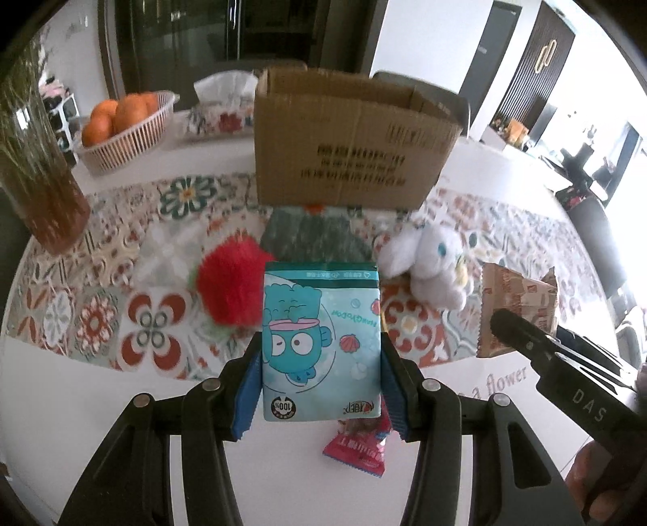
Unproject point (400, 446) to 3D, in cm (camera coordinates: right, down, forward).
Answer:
(7.8, 16.6, 19.1)

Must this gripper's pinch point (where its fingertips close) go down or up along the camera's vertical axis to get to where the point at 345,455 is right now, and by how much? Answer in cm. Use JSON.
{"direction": "down", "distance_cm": 11.9}

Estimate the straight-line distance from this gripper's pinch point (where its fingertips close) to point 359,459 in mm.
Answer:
131

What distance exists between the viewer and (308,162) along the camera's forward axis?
25.3 cm

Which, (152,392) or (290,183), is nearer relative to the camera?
(152,392)

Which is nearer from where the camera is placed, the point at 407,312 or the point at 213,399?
the point at 213,399

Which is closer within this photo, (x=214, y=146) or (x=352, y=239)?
(x=352, y=239)

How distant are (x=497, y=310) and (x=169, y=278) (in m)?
0.313

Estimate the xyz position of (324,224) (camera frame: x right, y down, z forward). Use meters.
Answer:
(0.004, -0.056, 0.273)

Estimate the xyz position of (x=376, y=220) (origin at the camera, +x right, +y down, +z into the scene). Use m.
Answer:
(0.077, -0.075, 0.329)

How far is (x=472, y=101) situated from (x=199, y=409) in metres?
3.465

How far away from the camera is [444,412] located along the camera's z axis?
6.1 centimetres

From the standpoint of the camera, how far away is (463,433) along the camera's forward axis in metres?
0.062

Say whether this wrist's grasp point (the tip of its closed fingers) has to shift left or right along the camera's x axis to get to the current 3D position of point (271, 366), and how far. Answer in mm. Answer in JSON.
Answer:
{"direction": "left", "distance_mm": 20}

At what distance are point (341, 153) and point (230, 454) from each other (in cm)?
31.9

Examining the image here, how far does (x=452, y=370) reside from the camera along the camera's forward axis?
0.771 ft

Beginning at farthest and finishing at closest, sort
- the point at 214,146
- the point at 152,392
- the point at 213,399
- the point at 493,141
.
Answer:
the point at 493,141
the point at 214,146
the point at 152,392
the point at 213,399

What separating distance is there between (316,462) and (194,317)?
185 mm

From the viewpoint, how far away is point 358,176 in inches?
10.89

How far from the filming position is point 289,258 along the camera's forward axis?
0.247m

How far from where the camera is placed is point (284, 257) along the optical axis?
24.9cm

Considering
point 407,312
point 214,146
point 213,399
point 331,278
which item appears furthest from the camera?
point 214,146

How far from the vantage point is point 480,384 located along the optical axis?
22.9cm

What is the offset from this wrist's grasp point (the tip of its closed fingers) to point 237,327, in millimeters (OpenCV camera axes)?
(-82, 17, 102)

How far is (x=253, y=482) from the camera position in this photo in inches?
6.25

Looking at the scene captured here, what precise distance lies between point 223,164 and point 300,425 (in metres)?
0.380

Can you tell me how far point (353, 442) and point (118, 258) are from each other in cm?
34.4
